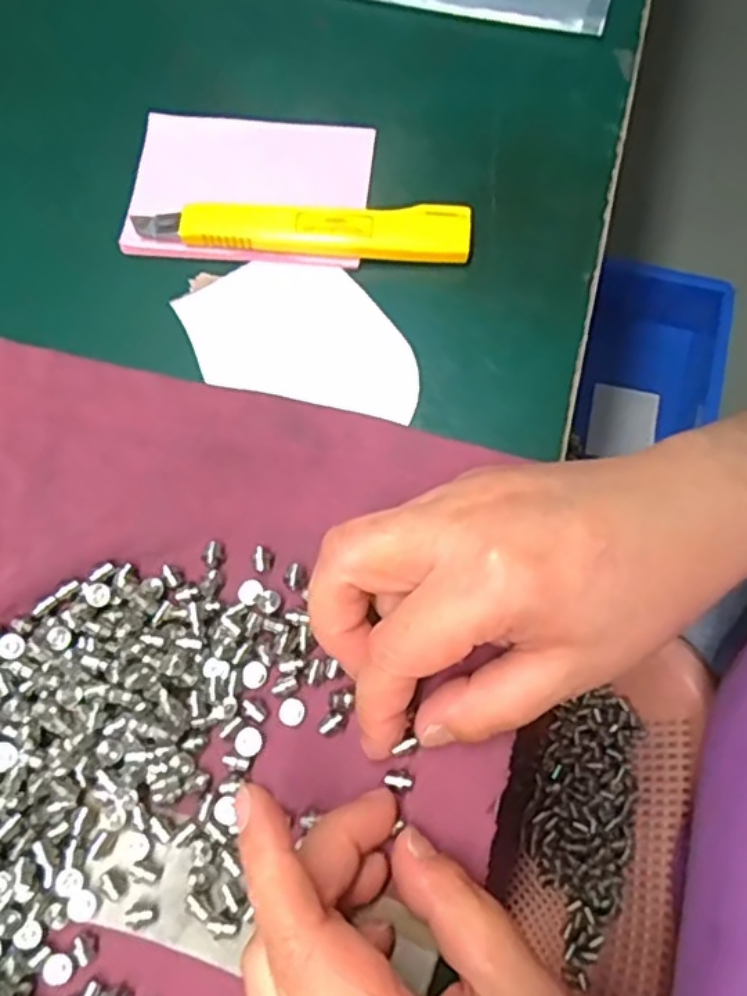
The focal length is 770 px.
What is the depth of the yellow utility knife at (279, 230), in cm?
30.2
